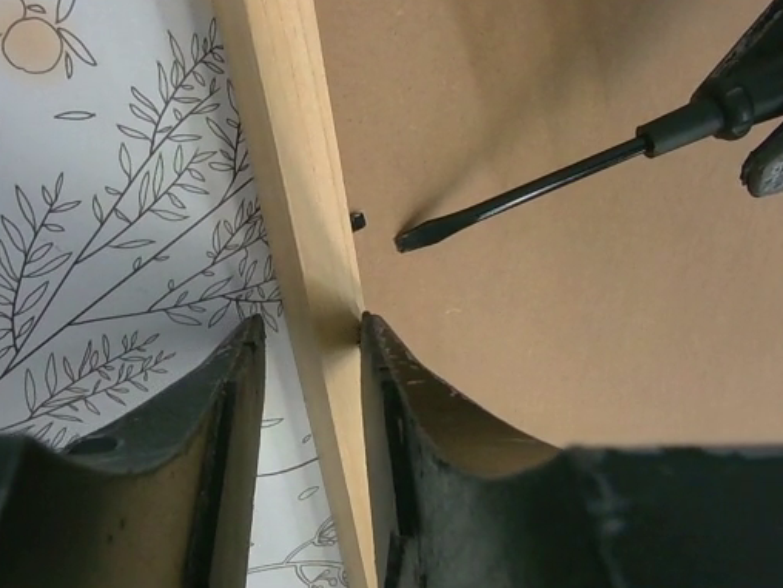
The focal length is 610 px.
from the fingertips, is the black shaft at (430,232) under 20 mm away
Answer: no
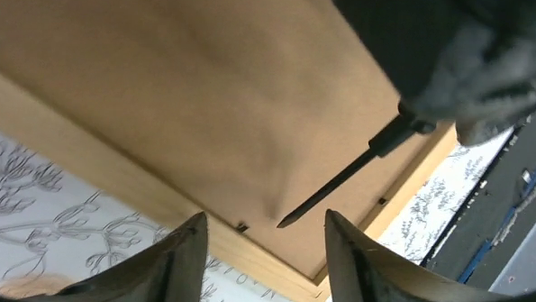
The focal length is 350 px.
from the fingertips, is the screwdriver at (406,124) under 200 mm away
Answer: yes
